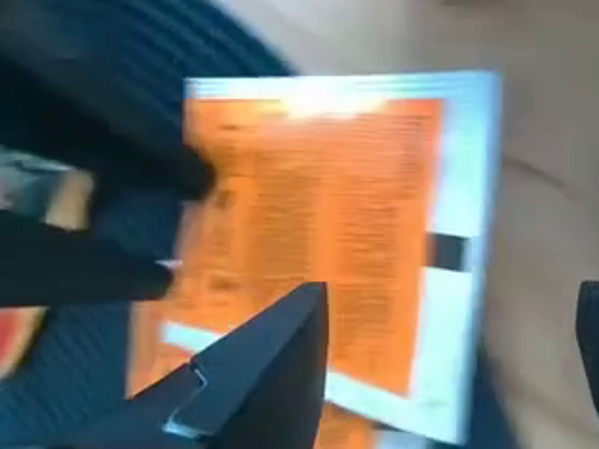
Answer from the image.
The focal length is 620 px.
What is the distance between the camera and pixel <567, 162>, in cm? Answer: 11.2 cm
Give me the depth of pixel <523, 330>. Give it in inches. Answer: 4.7 in
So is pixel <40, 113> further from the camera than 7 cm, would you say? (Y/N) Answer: Y
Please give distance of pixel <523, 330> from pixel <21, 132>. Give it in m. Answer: 0.124 m
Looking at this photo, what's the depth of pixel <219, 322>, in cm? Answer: 16.0 cm
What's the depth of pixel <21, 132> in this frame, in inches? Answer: 6.3 in
